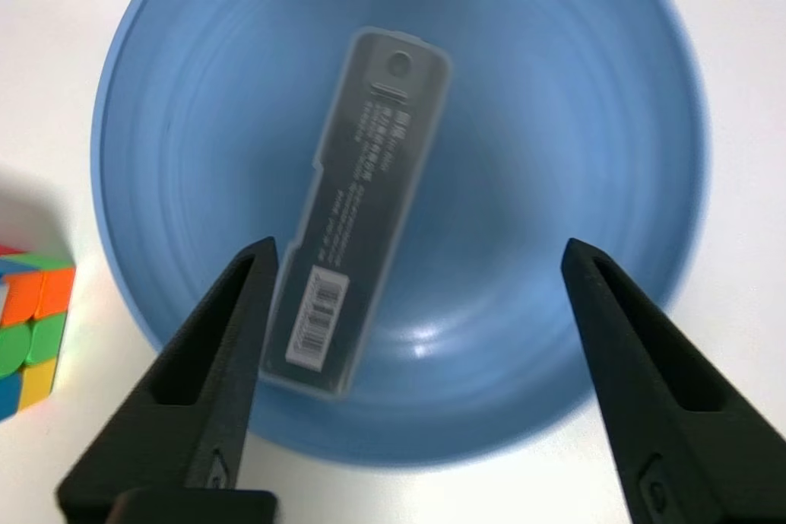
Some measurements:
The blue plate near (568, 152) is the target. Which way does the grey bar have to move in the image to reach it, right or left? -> right
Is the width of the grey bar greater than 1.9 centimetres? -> Yep
